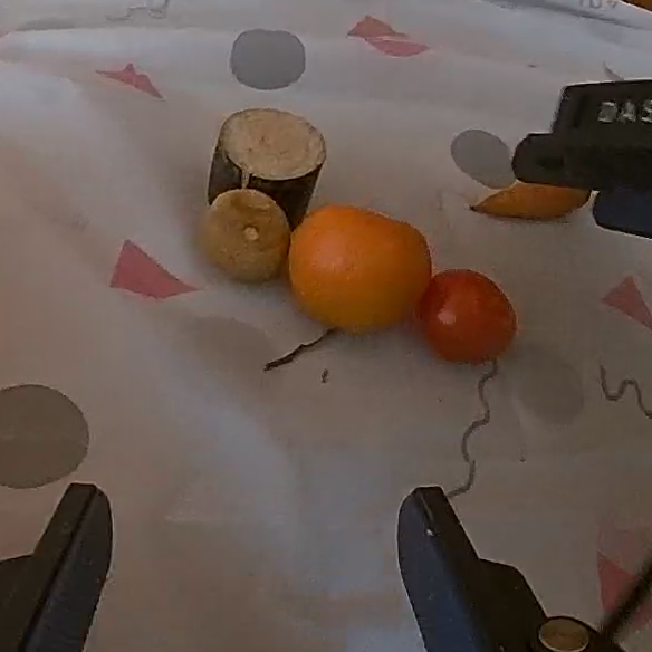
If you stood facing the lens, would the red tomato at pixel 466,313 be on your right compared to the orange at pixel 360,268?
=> no
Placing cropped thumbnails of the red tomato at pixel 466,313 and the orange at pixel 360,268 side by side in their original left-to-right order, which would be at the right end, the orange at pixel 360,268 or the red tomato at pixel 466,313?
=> the red tomato
